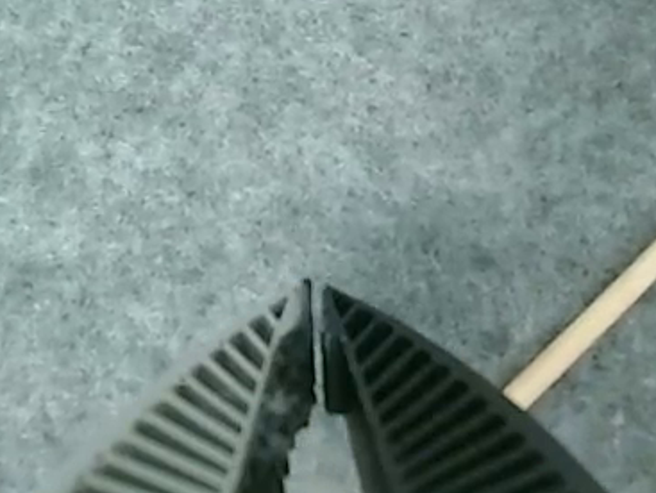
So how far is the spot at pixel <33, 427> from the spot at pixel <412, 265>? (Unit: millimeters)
It comes to 76 mm.
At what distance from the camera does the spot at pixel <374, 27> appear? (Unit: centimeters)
Around 16.2 cm.
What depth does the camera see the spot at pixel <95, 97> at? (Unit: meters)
0.161 m or so.
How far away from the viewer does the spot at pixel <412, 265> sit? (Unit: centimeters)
16.0 cm or so.
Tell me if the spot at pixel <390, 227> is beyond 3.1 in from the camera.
Yes
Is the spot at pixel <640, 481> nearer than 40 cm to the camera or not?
Yes
